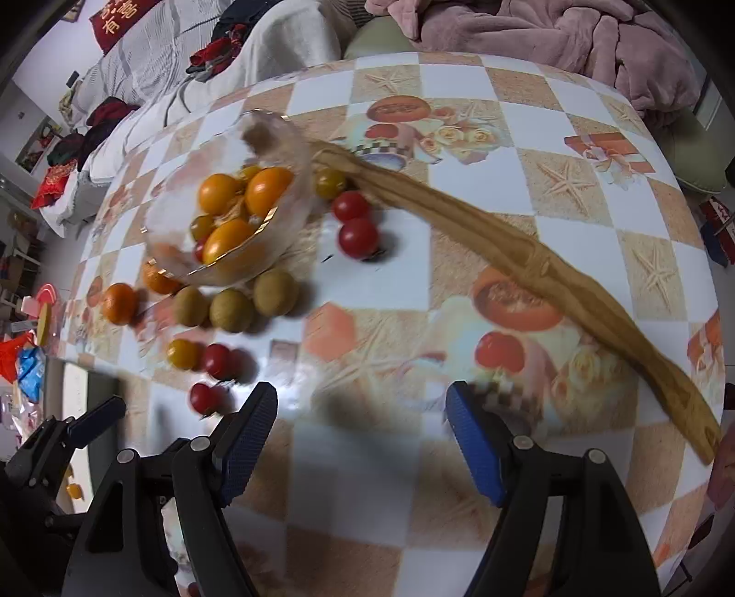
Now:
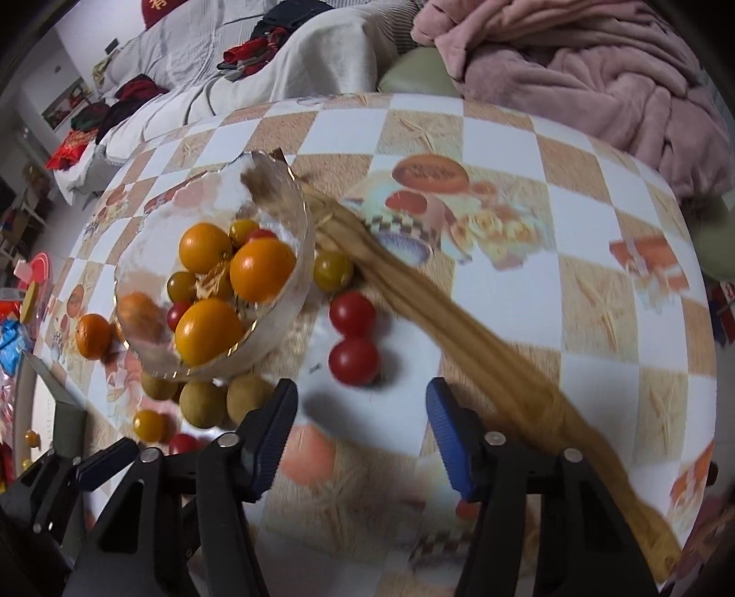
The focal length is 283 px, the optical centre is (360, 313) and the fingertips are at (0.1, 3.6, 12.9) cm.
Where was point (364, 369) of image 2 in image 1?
[367, 241]
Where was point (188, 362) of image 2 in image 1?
[218, 260]
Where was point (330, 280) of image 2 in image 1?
[328, 187]
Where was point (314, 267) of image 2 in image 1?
[315, 184]
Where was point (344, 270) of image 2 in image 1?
[339, 179]
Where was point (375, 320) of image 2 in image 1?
[371, 211]
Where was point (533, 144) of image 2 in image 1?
[483, 75]
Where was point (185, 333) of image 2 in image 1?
[212, 251]
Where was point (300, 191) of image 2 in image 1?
[297, 132]
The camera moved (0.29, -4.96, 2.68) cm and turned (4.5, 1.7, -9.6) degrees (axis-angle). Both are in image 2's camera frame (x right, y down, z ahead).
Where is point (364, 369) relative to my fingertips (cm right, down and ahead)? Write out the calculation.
In image 1: (367, 241)
Lens distortion: small
Corrected for the turn = (367, 241) rotated by (-4.5, -1.7, 9.6) degrees = (368, 266)
Shift in y = 266 - 369 = -103 px
Pixels from centre = 266 - 313 = -47 px
Depth = (focal length × move down - pixels from centre × move ahead) / shift = (283 × (-4.96) - (-47) × 2.68) / (-103) = (-1403.68 - (-125.96)) / (-103) = -1277.72 / (-103) = 12.4 cm
Right of the camera = (x - centre x) × depth / focal length = (364 - 360) × 12.4 / 283 = 0.2 cm
Down from the camera = (y - centre y) × depth / focal length = (369 - 313) × 12.4 / 283 = 2.5 cm
Offset = (right, down, depth) - fingertips = (0.2, 2.5, 12.4) - (0.1, 3.6, 12.9) = (0.1, -1.1, -0.5) cm
Between the fingers? maybe
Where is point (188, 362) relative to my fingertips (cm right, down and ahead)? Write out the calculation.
In image 1: (218, 260)
Lens distortion: too large to triangulate
Depth by eye ≈ 11.9 cm
Right of the camera ≈ -8.5 cm
Down from the camera ≈ 2.4 cm
Offset = (right, down, depth) - fingertips = (-8.5, 2.4, 11.9) - (0.1, 3.6, 12.9) = (-8.6, -1.2, -1.0) cm
Between the fingers? no
